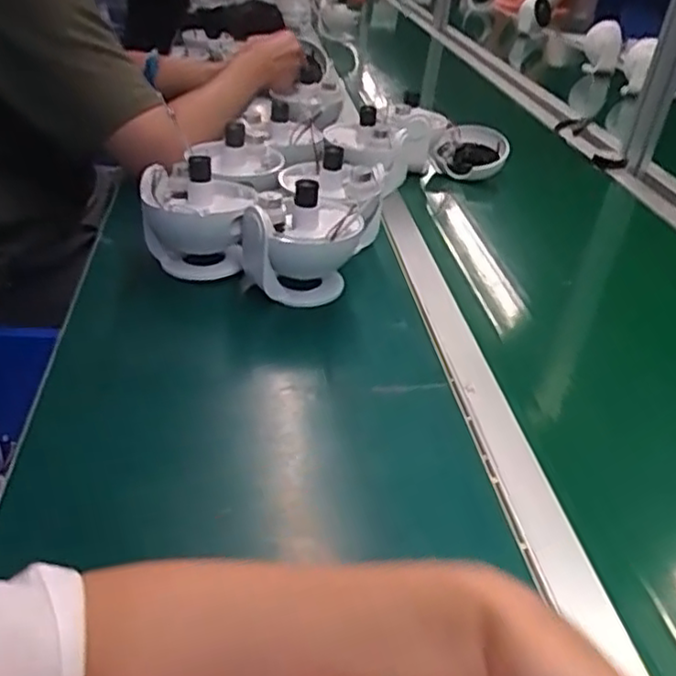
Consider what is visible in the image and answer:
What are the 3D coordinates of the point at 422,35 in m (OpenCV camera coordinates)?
(0.279, -0.996, 2.290)

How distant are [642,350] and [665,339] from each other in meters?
0.053

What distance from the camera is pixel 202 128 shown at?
3.290 feet

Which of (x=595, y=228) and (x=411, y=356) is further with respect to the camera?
(x=595, y=228)

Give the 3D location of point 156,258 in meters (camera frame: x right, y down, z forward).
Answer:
(-0.199, -0.087, 0.761)

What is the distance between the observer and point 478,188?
1.096 metres

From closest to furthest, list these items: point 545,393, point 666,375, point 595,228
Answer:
point 595,228
point 666,375
point 545,393

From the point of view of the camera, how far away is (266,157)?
32.98 inches

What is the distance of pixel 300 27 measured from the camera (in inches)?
79.45

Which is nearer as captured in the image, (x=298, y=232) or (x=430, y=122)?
(x=298, y=232)

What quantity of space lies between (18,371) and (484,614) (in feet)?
2.673

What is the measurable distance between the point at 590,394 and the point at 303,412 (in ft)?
3.817

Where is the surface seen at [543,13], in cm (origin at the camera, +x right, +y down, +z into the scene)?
(68.0, -107.3, 230.1)

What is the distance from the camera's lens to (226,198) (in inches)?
29.05

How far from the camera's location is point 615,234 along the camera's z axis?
131.5cm

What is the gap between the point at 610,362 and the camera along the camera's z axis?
5.000ft

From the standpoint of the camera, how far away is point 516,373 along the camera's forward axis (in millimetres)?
1596

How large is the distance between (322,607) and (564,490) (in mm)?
1544

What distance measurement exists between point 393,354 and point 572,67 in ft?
7.631

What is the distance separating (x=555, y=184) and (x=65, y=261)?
0.813 m

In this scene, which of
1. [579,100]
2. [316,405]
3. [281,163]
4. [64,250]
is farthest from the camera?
[579,100]

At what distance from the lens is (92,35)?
2.813 ft

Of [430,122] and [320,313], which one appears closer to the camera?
[320,313]
